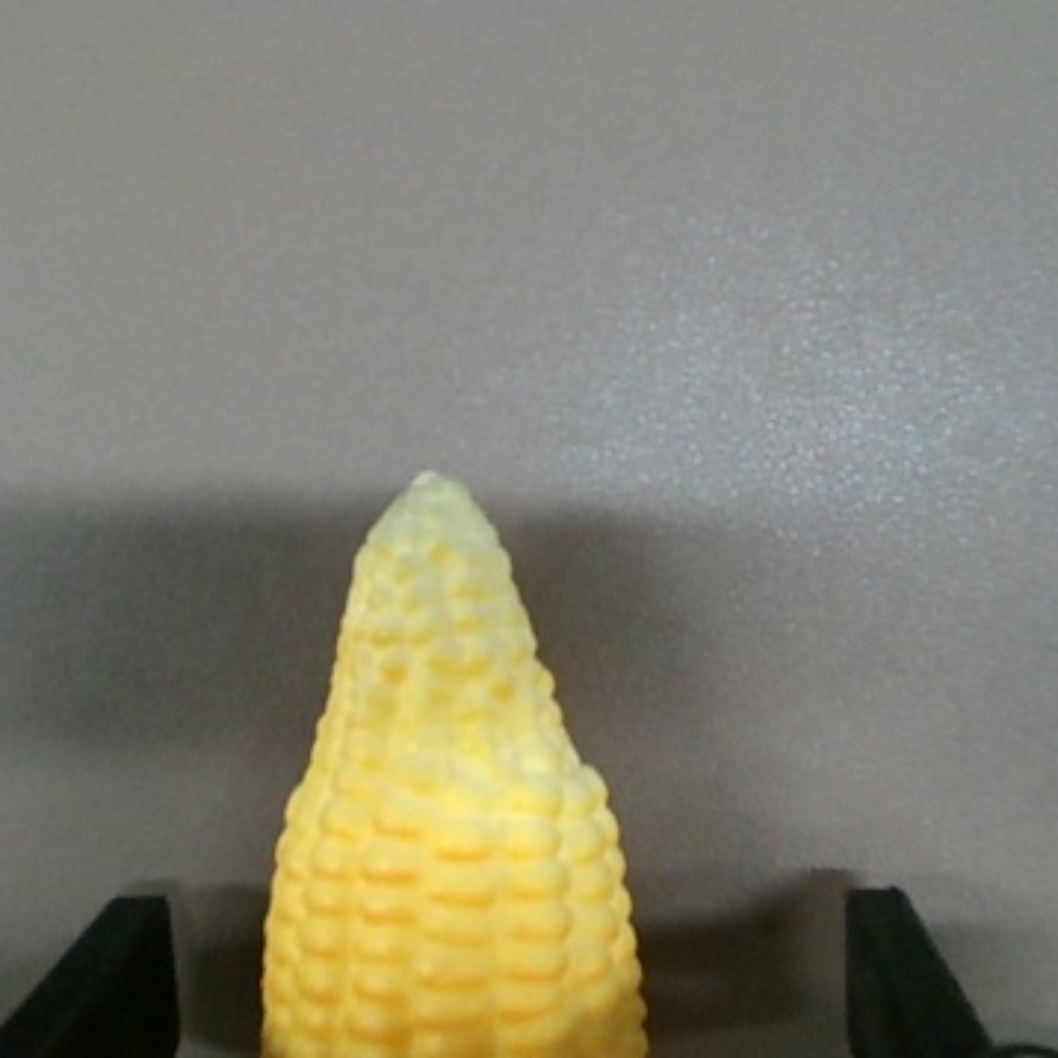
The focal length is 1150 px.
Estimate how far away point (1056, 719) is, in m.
0.150
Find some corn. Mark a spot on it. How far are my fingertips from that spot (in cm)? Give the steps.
Where the fingertips would meet: pixel (514, 911), depth ≈ 16.4 cm
Corn: pixel (453, 1044), depth ≈ 11.5 cm
Ahead = object depth - fingertip depth = 11.5 - 16.4 = -4.9 cm
Right of the fingertips ≈ -0.3 cm
Down from the fingertips ≈ -0.4 cm
Total distance = √(ahead² + right² + down²) = √((-4.9)² + (-0.3)² + (-0.4)²) = 4.9 cm
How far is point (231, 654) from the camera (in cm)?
14.9
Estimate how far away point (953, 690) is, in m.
0.150
